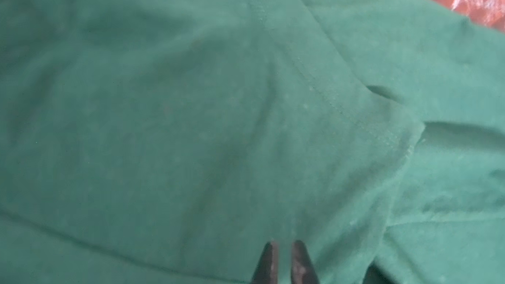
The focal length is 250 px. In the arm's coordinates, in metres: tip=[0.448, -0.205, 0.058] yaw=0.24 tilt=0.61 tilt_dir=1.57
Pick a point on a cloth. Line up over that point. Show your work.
Cloth: pixel (199, 93)
Going straight down, the gripper lands at: (273, 233)
Error right in the picture ≈ -0.037 m
Error up in the picture ≈ 0.067 m
Picture right, in the arm's axes = (cos(yaw), sin(yaw)) = (cos(0.24), sin(0.24)) = (0.971, 0.238)
Picture up, in the arm's axes = (-sin(yaw), cos(yaw)) = (-0.238, 0.971)
Move = error right * picture right + error up * picture up = -0.037 * (0.971, 0.238) + 0.067 * (-0.238, 0.971) = (-0.052, 0.056) m
Goal = tip + move = (0.448, -0.205) + (-0.052, 0.056) = (0.396, -0.149) m
Distance to move = sqrt((-0.052)^2 + 0.056^2) = 0.076 m
Lined up before moving (within 0.02 m)? 0.076 >= 0.02, so no
